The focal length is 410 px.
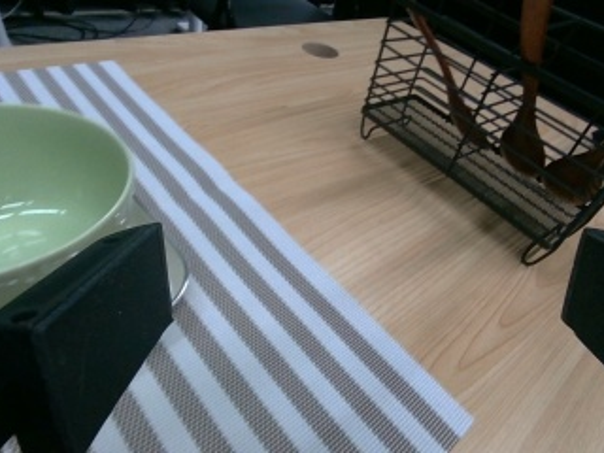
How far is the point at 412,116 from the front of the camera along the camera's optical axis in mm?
444

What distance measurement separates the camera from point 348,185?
13.34 inches

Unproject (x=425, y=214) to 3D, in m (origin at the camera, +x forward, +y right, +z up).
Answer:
(0.328, 0.101, 0.010)

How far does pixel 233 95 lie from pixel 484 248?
27.9 cm

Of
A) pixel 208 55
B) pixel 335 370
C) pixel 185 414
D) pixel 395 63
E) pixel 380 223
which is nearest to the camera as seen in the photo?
pixel 185 414

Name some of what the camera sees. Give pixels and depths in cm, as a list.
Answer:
- bowl (17, 202): 25.1 cm

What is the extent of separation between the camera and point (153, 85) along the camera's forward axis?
0.405 m

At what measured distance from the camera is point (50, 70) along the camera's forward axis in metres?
0.393

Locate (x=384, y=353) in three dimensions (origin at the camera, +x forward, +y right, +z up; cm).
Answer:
(23.0, 4.7, -7.2)

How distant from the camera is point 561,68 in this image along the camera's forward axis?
100.7 cm

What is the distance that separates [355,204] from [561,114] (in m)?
0.409

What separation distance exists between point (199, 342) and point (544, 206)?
12.73 inches

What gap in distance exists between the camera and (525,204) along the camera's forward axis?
1.185 ft

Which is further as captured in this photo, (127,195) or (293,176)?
(293,176)

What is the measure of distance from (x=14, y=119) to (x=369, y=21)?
0.587 m

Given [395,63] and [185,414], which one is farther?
[395,63]

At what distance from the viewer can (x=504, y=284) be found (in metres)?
0.286

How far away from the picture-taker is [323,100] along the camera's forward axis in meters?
0.441
